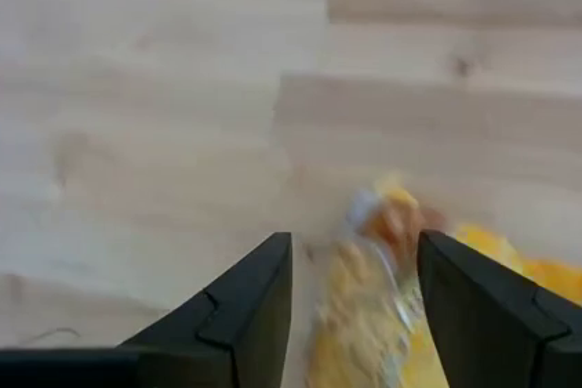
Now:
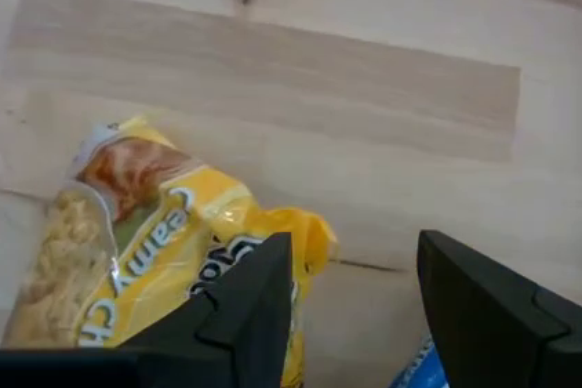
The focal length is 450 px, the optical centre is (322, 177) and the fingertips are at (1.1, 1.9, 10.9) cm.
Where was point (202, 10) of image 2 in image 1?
[425, 83]
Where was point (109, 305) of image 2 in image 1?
[399, 337]
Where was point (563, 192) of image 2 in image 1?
out of view
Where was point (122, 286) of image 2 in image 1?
[410, 323]
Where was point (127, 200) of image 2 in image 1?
[403, 253]
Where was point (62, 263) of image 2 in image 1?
[351, 300]
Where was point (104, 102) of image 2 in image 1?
[352, 166]
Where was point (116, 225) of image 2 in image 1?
[396, 273]
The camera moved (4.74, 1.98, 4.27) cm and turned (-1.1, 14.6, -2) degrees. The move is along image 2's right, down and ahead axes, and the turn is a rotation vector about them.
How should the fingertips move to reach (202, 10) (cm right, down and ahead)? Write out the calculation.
Same point in image 1: (425, 83)
Lens distortion: small
With the camera's turn undone = (425, 83) rotated by (1.1, -14.6, 2) degrees = (312, 78)
Shift in x = 312 − 202 = 110 px
Pixels from centre = 312 − 322 = -10 px
Depth = (focal length × move right − pixels from centre × move ahead) ÷ shift = (450 × 4.74 − (-10) × 4.27) ÷ 110 = (2133 − (-42.7)) ÷ 110 = 2175.7 ÷ 110 = 19.8 cm
Right of the camera = (x − centre x) × depth ÷ focal length = (202 − 322) × 19.8 ÷ 450 = -5.3 cm
Down from the camera = (y − centre y) × depth ÷ focal length = (10 − 177) × 19.8 ÷ 450 = -7.3 cm
Offset = (right, down, depth) − fingertips = (-5.3, -7.3, 19.8) − (1.1, 1.9, 10.9) = (-6.4, -9.2, 8.9) cm
If I closed now, would that point be between the fingertips? no
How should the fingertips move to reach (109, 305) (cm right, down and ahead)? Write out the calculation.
Same point in image 1: (399, 337)
Lens distortion: small
With the camera's turn undone = (399, 337) rotated by (1.1, -14.6, 2) degrees = (278, 326)
Shift in x = 278 − 109 = 169 px
Pixels from centre = 278 − 322 = -44 px
Depth = (focal length × move right − pixels from centre × move ahead) ÷ shift = (450 × 4.74 − (-44) × 4.27) ÷ 169 = (2133 − (-187.88)) ÷ 169 = 2320.88 ÷ 169 = 13.7 cm
Right of the camera = (x − centre x) × depth ÷ focal length = (109 − 322) × 13.7 ÷ 450 = -6.5 cm
Down from the camera = (y − centre y) × depth ÷ focal length = (305 − 177) × 13.7 ÷ 450 = 3.9 cm
Offset = (right, down, depth) − fingertips = (-6.5, 3.9, 13.7) − (1.1, 1.9, 10.9) = (-7.6, 2.0, 2.8) cm
If I closed now, would that point be between the fingertips? no
